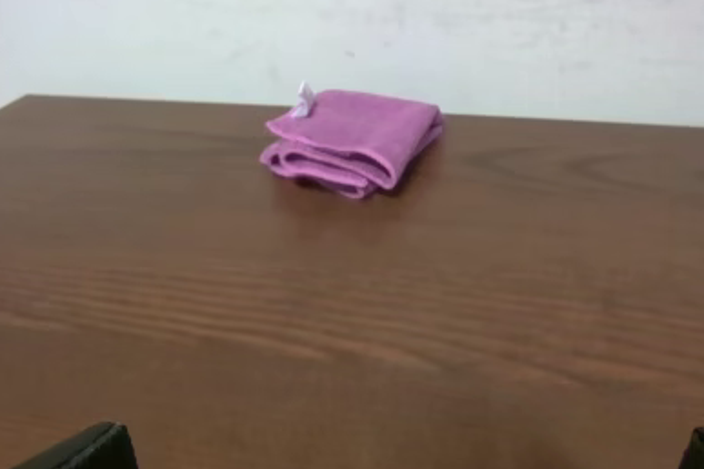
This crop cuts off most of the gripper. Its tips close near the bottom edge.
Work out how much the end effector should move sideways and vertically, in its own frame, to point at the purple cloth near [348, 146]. left 43mm / down 58mm
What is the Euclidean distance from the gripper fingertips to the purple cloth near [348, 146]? 377mm
